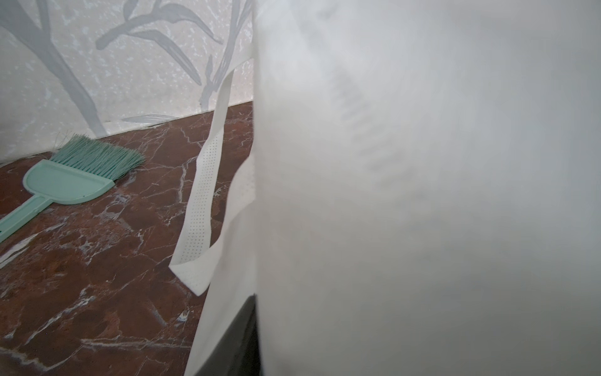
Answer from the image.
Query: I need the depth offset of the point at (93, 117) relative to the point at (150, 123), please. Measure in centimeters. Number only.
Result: -6.2
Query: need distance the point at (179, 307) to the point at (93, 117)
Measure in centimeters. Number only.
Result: 39.0
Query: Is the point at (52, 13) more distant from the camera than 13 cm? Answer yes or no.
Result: Yes
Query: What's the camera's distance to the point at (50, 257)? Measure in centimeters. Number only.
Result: 25.2
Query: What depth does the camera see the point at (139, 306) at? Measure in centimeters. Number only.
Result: 23.2
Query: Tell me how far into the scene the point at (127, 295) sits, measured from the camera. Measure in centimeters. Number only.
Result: 23.7
